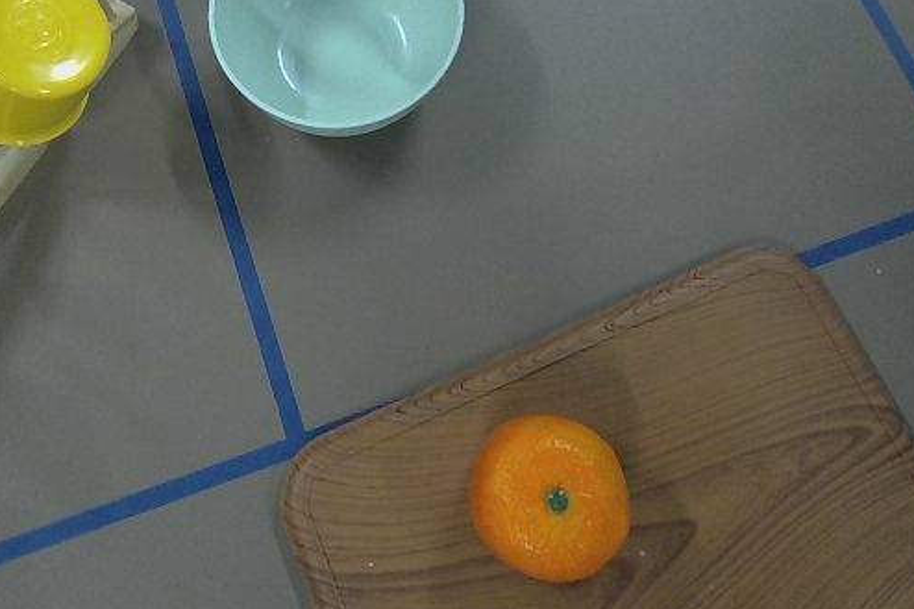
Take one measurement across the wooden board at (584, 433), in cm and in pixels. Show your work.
Actual size: about 28.7 cm
Opposite edges: (333, 433), (909, 433)
Apparent size = 909 - 333 = 576 px
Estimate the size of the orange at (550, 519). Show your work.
Actual size: about 6.8 cm
Opposite edges: (550, 415), (550, 580)
Apparent size = 580 - 415 = 165 px
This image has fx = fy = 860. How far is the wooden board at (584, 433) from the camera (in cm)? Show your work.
Distance from the camera = focal length * actual size / apparent size = 860 * 28.7 / 576 = 42.9 cm
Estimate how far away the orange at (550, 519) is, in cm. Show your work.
Distance from the camera = focal length * actual size / apparent size = 860 * 6.8 / 165 = 35.4 cm
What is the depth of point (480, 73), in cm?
50.3
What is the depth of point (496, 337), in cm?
45.2
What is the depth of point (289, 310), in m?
0.457
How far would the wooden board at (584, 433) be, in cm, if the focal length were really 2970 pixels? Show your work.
Distance from the camera = focal length * actual size / apparent size = 2970 * 28.7 / 576 = 148.0 cm
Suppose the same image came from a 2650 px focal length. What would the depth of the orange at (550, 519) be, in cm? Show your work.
Distance from the camera = focal length * actual size / apparent size = 2650 * 6.8 / 165 = 109.2 cm
